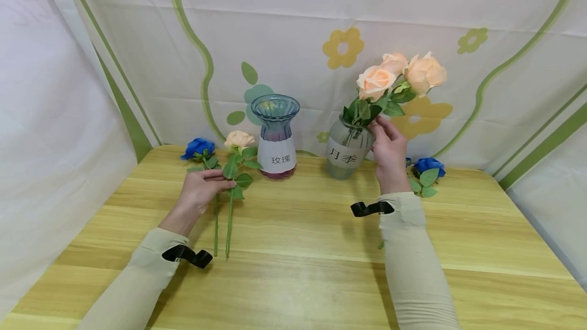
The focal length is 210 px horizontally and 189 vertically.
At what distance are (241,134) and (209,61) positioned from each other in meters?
0.196

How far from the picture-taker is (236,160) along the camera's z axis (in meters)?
0.526

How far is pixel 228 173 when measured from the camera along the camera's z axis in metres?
0.490

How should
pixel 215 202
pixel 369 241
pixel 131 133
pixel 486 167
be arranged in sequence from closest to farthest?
1. pixel 369 241
2. pixel 215 202
3. pixel 131 133
4. pixel 486 167

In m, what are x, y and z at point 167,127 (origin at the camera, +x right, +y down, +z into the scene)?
(-0.370, -0.124, 0.625)

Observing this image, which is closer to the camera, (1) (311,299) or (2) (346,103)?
(1) (311,299)

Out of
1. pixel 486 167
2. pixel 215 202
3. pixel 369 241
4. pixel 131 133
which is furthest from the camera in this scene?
pixel 486 167

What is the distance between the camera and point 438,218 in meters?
0.504

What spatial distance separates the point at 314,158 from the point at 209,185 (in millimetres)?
321

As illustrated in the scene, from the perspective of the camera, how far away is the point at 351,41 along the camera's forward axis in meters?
0.411

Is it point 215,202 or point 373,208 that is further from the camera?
point 215,202

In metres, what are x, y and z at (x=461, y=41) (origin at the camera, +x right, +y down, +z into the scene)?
(0.318, -0.261, 0.403)

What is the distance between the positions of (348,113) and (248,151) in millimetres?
270

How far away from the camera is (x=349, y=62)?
0.442 m

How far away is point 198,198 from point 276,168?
198mm

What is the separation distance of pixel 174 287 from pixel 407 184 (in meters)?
0.458

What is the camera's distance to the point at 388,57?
392 millimetres

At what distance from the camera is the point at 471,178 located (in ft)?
2.013

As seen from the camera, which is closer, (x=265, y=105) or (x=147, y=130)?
(x=265, y=105)

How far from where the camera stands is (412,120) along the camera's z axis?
0.540m

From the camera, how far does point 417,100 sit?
0.503 meters

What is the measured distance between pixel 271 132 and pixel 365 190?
11.74 inches

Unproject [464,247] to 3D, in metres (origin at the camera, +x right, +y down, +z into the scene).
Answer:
(0.367, 0.196, 0.459)
